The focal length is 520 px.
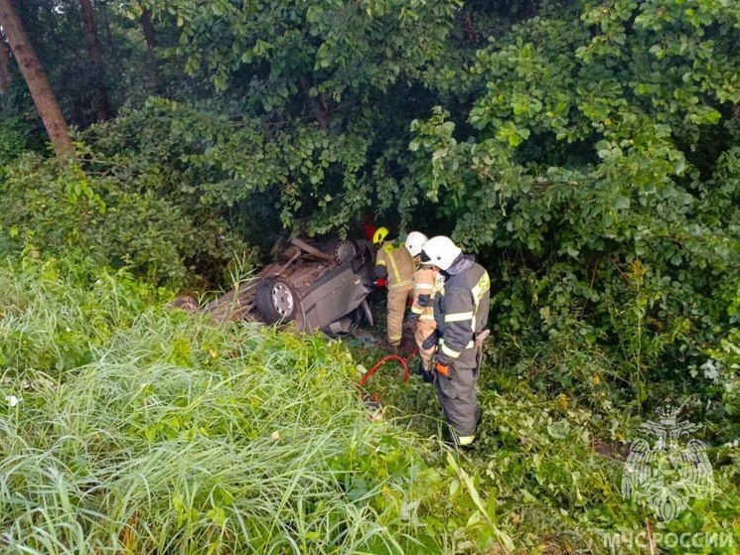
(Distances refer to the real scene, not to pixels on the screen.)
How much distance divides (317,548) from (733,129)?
5.25m

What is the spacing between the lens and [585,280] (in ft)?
17.0

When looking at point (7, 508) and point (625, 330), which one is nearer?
point (7, 508)

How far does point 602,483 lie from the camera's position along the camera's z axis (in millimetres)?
3322

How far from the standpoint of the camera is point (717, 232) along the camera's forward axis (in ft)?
14.1

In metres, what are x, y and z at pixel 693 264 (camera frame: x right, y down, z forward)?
(2.79, -0.11, 4.44)

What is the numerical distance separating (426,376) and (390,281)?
1.35m

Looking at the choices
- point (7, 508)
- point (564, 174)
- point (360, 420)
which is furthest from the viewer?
point (564, 174)

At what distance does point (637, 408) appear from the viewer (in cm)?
458

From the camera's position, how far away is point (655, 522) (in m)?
2.92

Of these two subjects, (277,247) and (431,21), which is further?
(277,247)

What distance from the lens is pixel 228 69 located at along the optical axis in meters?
4.99

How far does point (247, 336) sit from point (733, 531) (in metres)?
3.15

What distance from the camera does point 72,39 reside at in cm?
1049

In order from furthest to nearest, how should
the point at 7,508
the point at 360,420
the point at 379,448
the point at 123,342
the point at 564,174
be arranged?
the point at 564,174, the point at 123,342, the point at 360,420, the point at 379,448, the point at 7,508

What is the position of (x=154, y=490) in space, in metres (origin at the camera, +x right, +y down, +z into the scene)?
(-0.84, 0.83, 2.01)

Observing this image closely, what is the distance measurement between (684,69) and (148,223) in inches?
206

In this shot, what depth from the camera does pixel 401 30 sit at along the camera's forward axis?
4563mm

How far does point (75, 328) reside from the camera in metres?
3.61

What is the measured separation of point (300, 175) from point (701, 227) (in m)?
4.00

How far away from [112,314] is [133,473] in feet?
7.37

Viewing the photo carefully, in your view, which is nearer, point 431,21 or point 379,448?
point 379,448

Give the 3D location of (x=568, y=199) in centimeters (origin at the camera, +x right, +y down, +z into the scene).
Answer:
(169, -67, 439)
